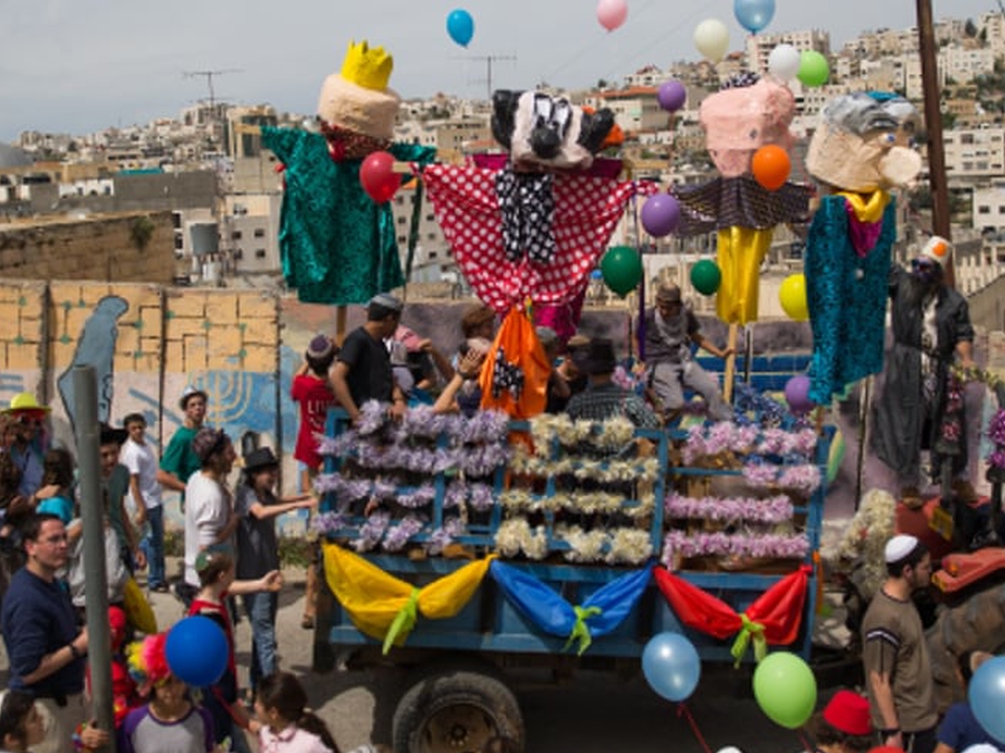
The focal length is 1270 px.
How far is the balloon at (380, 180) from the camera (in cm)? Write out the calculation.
Endpoints: (380, 150), (380, 204)
Physical span ≈ 34.2 cm
Apparent span = 204 - 150 = 54 px
Depth = focal length · physical span / apparent span = 1270 · 34.2 / 54 = 804.3 cm
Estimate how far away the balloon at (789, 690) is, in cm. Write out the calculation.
Endpoints: (784, 650), (784, 728)
Physical span ≈ 34.2 cm
Apparent span = 728 - 650 = 78 px
Depth = focal length · physical span / apparent span = 1270 · 34.2 / 78 = 556.8 cm
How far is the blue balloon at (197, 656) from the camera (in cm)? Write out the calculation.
Endpoints: (196, 614), (196, 688)
Physical span ≈ 28.2 cm
Apparent span = 688 - 614 = 74 px
Depth = focal length · physical span / apparent span = 1270 · 28.2 / 74 = 484.0 cm
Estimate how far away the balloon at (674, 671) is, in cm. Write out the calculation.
Endpoints: (670, 631), (671, 702)
Physical span ≈ 33.5 cm
Apparent span = √((671 - 670)² + (702 - 631)²) = 71 px
Depth = focal length · physical span / apparent span = 1270 · 33.5 / 71 = 599.2 cm
